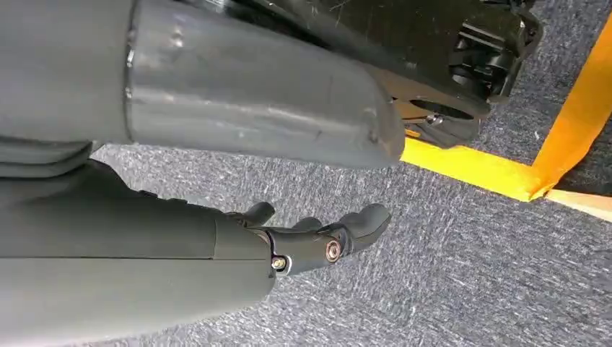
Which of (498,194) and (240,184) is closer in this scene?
(498,194)

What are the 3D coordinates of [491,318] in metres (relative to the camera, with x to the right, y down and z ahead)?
(0.328, 0.253, 0.549)

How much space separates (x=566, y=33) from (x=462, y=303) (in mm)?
484

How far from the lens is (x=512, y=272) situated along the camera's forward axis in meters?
0.54

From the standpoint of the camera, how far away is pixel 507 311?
53.9cm

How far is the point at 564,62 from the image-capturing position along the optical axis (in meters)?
0.49

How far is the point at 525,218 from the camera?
52.5 centimetres

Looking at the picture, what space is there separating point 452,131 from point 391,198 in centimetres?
16.8

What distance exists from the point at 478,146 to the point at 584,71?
183 mm

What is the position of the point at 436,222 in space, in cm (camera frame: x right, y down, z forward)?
(24.6, 8.8, 58.8)

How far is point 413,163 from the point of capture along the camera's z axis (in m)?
0.61

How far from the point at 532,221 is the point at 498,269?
100 mm

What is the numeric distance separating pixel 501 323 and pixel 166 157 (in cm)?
90.3

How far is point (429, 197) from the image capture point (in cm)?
59.3

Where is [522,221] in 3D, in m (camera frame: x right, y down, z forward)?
(0.367, 0.078, 0.527)

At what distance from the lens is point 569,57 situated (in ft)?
1.61

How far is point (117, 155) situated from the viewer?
1.02m

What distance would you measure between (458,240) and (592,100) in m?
0.30

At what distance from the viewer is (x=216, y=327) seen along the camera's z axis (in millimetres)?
818

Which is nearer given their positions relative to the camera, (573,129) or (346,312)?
(573,129)

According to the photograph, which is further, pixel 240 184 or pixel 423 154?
pixel 240 184
